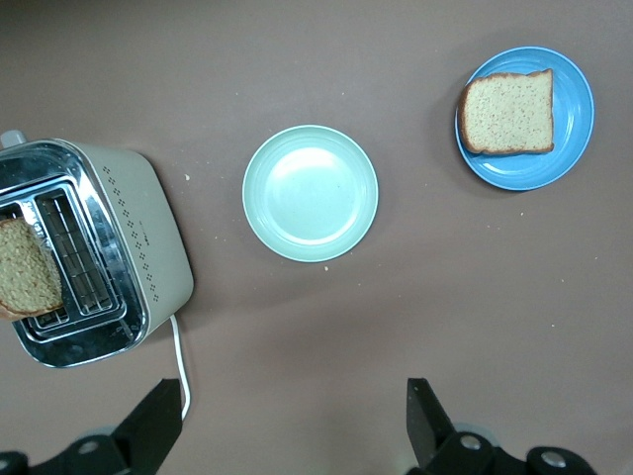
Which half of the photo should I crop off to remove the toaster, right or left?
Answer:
left
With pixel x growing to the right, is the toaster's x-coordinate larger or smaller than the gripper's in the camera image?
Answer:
smaller
